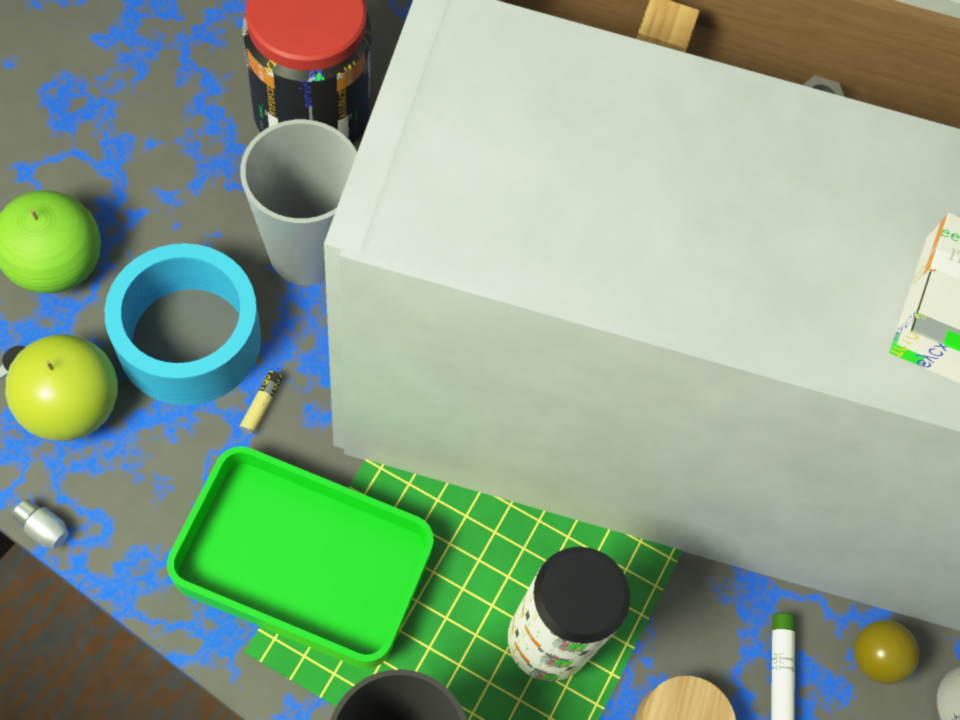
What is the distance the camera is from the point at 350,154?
0.81 m

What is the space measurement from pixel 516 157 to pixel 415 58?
0.07m

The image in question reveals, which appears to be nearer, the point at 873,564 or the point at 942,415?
the point at 942,415

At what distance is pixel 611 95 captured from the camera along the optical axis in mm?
635

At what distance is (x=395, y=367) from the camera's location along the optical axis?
688 mm

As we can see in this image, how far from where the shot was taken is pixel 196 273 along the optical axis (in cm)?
86.0

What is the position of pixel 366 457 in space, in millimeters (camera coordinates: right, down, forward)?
(-75, 64, 839)

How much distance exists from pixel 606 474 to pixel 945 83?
0.31 meters

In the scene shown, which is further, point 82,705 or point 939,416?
point 82,705

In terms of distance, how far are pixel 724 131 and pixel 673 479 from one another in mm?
206

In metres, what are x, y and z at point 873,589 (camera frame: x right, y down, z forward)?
(0.250, 0.146, 0.808)

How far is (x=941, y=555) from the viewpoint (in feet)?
2.38

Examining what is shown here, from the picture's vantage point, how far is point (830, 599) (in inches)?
32.93

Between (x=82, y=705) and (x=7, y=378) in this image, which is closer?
(x=7, y=378)

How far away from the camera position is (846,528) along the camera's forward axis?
725 millimetres

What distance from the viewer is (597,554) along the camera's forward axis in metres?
0.69

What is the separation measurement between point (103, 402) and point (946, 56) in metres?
0.55

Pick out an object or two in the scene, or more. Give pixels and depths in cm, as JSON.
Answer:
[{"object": "plug", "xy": [40, 524], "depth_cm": 78.9}, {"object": "cup", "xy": [297, 188], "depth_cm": 87.3}]
